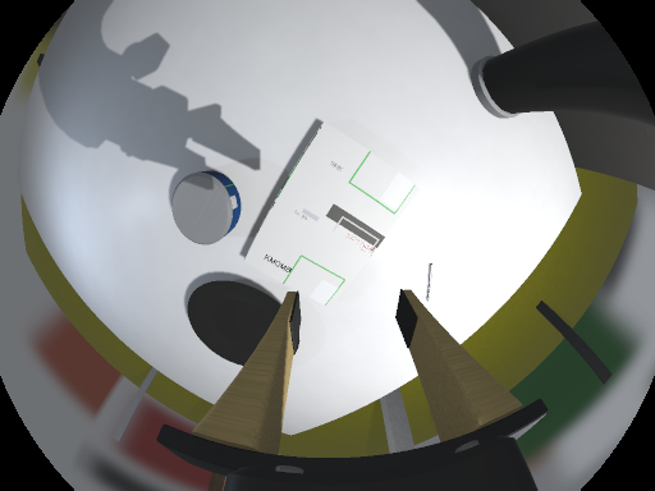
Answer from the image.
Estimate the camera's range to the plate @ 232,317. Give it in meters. About 0.306 m
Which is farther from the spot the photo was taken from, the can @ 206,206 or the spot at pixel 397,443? The spot at pixel 397,443
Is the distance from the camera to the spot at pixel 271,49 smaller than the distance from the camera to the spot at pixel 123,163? Yes
